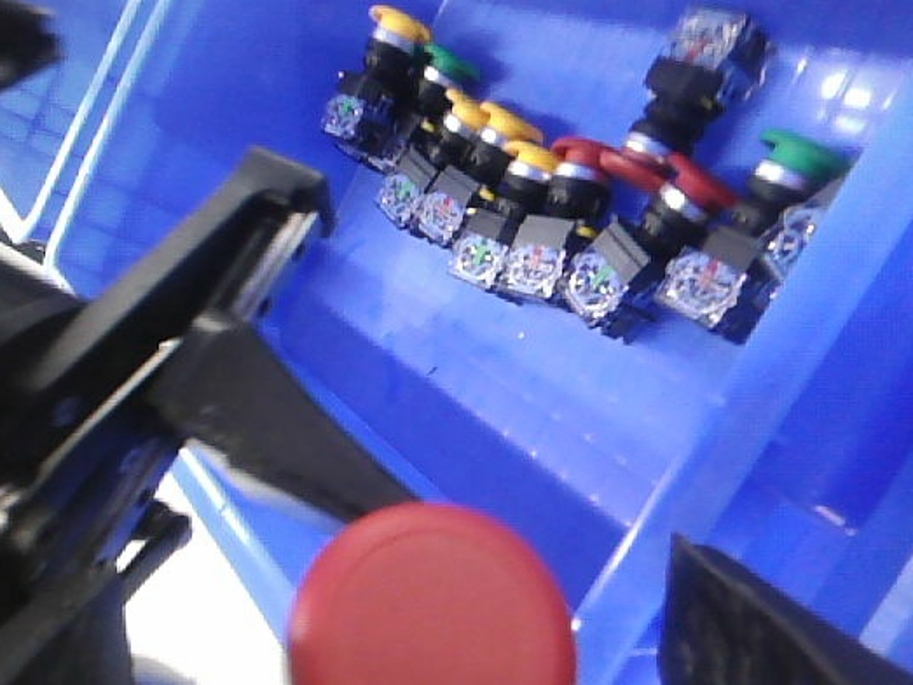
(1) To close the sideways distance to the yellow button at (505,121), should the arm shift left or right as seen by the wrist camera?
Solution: Right
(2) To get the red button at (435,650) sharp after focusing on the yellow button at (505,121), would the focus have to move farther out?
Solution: No
